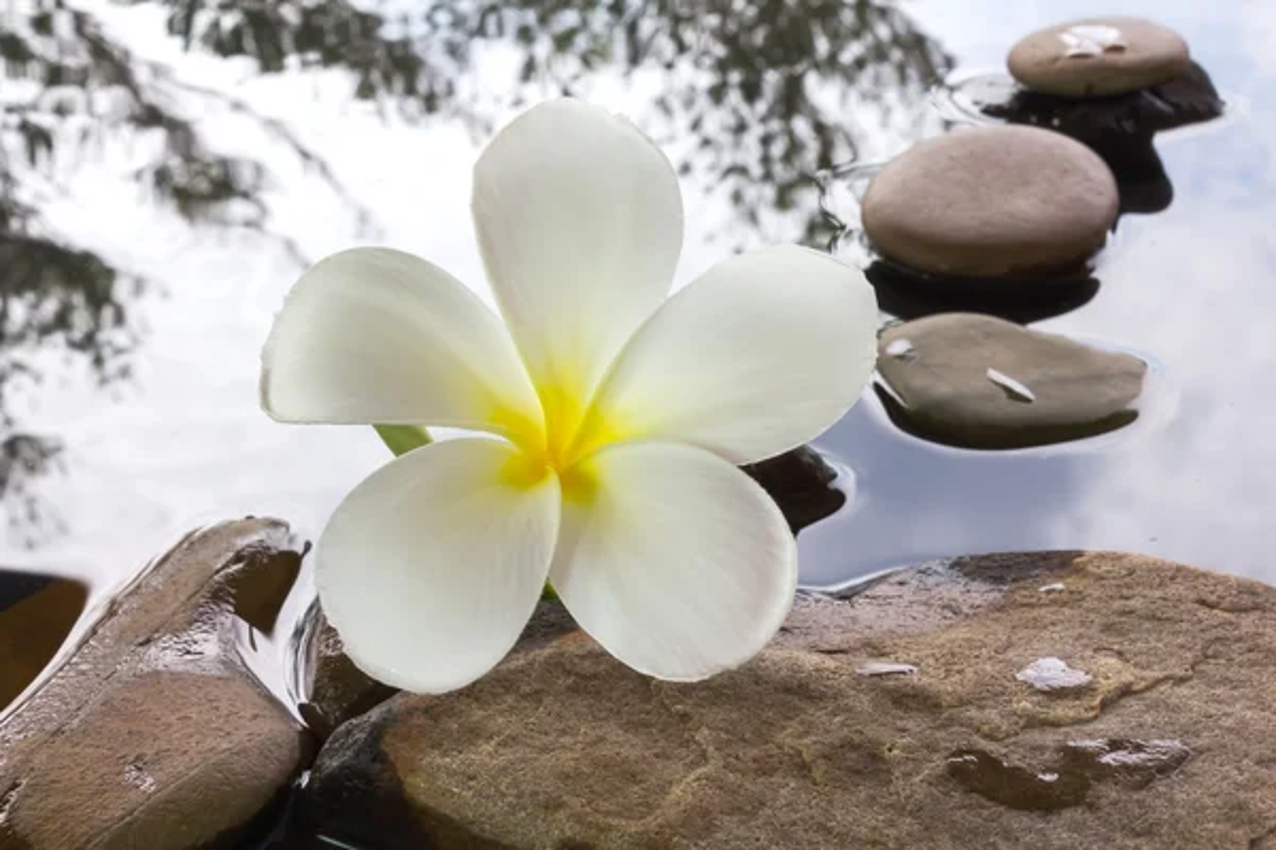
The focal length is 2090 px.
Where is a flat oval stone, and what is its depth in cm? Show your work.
Pixel: (1002, 383)
Edges: (879, 370), (1136, 396)
Size in the image = √((1136 - 879)² + (396 - 370)²) = 258 px
Actual size ≈ 4.9 cm
Depth = focal length · actual size / size in the image = 2090 · 4.9 / 258 = 39.7 cm
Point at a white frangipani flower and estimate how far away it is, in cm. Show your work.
Pixel: (568, 415)
Edges: (322, 589), (819, 253)
Size in the image = √((819 - 322)² + (589 - 253)²) = 600 px
Actual size ≈ 7.3 cm
Depth = focal length · actual size / size in the image = 2090 · 7.3 / 600 = 25.4 cm
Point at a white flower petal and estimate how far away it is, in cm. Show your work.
Pixel: (575, 236)
Edges: (575, 100), (577, 415)
Size in the image = √((577 - 575)² + (415 - 100)²) = 315 px
Actual size ≈ 3.9 cm
Depth = focal length · actual size / size in the image = 2090 · 3.9 / 315 = 25.9 cm
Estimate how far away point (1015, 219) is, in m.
0.45
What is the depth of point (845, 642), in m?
0.33
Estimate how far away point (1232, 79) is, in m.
0.54
